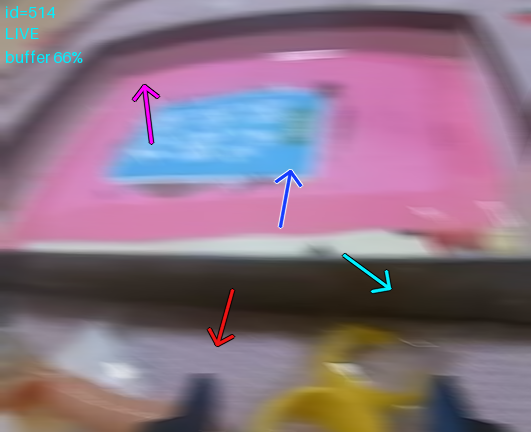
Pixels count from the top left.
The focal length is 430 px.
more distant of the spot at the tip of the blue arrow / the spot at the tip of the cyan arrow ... spot at the tip of the blue arrow
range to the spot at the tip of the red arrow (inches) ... 6.2
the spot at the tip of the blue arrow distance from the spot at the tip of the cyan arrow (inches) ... 3.8
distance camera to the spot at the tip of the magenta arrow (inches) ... 12.9
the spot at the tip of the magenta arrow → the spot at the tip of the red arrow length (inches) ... 9.7
